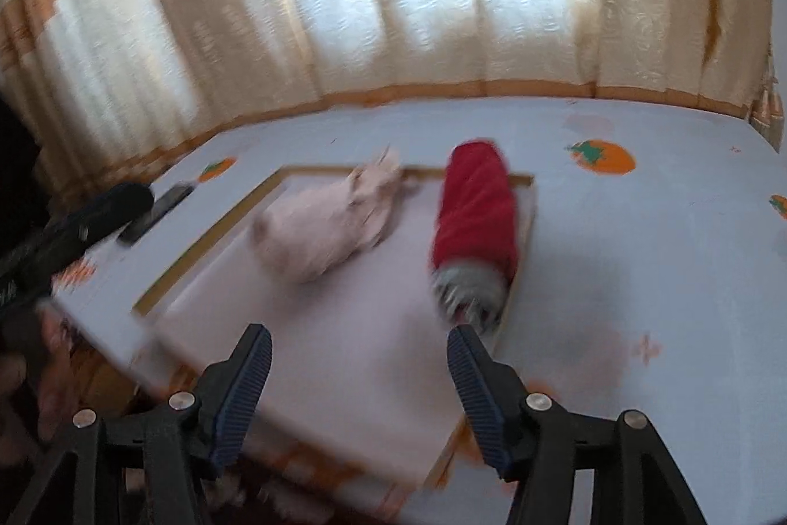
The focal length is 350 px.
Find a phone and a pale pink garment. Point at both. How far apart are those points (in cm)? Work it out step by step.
Phone: at (134, 233), depth ≈ 49.3 cm
Pale pink garment: at (310, 230), depth ≈ 26.7 cm
Offset across the image ≈ 32.7 cm
Depth offset = 49.3 - 26.7 = 22.6 cm
Straight-line distance = √(offset across the image² + depth offset²) = √(32.7² + 22.6²) = 39.7 cm
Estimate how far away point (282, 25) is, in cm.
55.8
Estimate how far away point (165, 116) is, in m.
0.808
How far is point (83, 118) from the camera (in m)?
0.981
